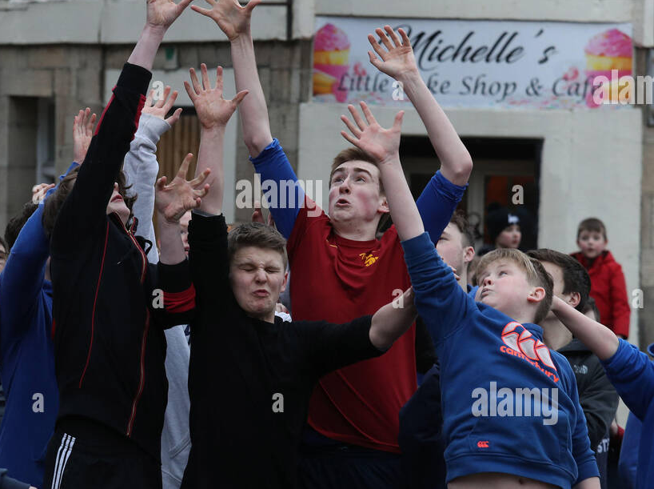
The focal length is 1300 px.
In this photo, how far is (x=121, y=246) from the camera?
4.44 m

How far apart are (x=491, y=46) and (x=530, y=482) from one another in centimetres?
770

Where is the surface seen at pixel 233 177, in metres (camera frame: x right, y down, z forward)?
(-0.86, -0.62, 11.95)

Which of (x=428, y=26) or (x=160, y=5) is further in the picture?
(x=428, y=26)

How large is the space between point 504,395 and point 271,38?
7.78m

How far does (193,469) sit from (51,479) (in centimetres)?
47

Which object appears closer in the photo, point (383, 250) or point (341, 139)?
point (383, 250)

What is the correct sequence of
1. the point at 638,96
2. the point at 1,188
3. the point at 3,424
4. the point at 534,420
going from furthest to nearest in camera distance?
the point at 1,188 → the point at 638,96 → the point at 3,424 → the point at 534,420

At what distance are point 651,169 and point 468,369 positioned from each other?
758 cm

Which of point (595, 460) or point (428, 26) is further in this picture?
point (428, 26)

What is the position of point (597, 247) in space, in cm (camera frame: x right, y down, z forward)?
(219, 3, 1060)

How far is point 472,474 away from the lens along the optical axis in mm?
4136

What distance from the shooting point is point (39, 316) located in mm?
4911

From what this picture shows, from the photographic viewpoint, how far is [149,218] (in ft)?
16.3

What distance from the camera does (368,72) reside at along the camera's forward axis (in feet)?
37.8

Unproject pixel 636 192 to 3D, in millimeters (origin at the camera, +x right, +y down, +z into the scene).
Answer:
(2662, -449, 11298)

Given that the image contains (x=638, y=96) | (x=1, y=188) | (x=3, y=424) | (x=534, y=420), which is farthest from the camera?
(x=1, y=188)

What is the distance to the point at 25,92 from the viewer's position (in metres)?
13.9

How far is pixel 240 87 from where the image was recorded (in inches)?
198

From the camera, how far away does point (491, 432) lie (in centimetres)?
412

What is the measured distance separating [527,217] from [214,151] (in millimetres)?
6993

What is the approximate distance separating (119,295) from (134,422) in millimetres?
429

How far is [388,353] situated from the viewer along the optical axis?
15.5 feet
